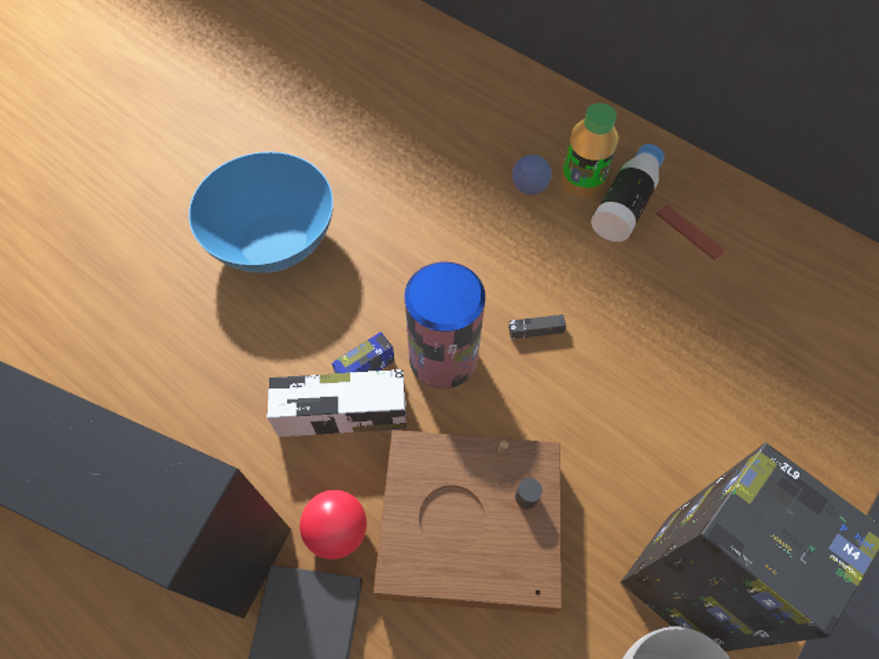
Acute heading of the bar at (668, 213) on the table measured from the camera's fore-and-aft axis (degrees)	41 degrees
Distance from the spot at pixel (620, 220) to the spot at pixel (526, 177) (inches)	4 in
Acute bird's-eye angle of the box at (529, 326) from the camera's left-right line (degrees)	8 degrees
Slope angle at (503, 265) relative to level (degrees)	0 degrees
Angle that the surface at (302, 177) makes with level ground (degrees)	65 degrees
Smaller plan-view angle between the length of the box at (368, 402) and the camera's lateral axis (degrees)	4 degrees
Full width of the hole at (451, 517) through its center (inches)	2 in
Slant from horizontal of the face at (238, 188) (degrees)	59 degrees
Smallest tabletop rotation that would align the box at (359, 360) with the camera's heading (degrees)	53 degrees
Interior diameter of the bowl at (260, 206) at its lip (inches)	5 in
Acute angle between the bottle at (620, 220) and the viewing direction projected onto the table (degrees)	29 degrees
